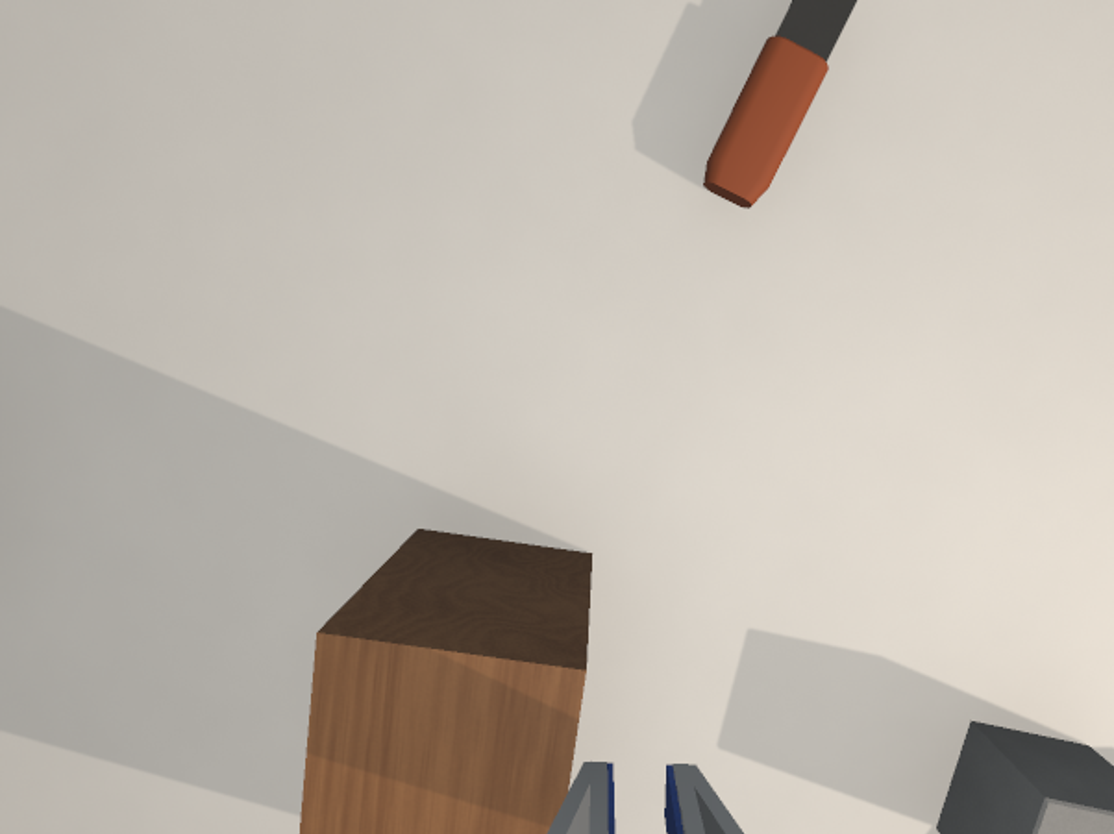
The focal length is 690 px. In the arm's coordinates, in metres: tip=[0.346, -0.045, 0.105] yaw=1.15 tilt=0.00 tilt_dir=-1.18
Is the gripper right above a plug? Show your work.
Plug: pixel (774, 100)
Going straight down, the gripper lands at: (627, 645)
Gap right in the image ≈ 0.035 m
Gap up in the image ≈ 0.160 m
Image right, in the arm's axes = (cos(yaw), sin(yaw)) = (cos(1.15), sin(1.15)) = (0.408, 0.913)
Image up, in the arm's axes = (-sin(yaw), cos(yaw)) = (-0.913, 0.408)
Move = gap right × image right + gap up × image up = 0.035 × (0.408, 0.913) + 0.160 × (-0.913, 0.408) = (-0.132, 0.097) m
New position = tip + move = (0.346, -0.045) + (-0.132, 0.097) = (0.214, 0.052) m
Length of the move = √((-0.132)² + 0.097²) = 0.164 m
Lined up (within 0.02 m)? 0.164 ≥ 0.02, so no
